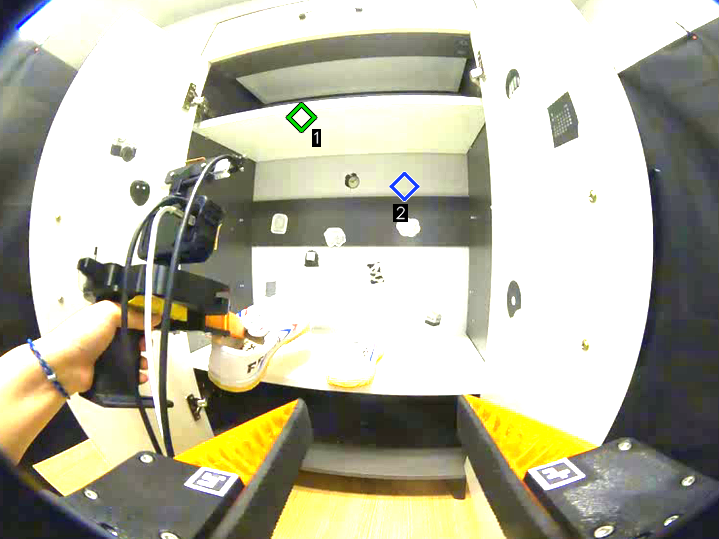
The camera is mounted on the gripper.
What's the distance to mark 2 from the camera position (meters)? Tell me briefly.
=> Looks like 0.646 m.
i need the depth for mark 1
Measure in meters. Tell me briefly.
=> I'd estimate 0.443 m.
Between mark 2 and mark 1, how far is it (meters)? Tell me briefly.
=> Straight line: 0.293 m.
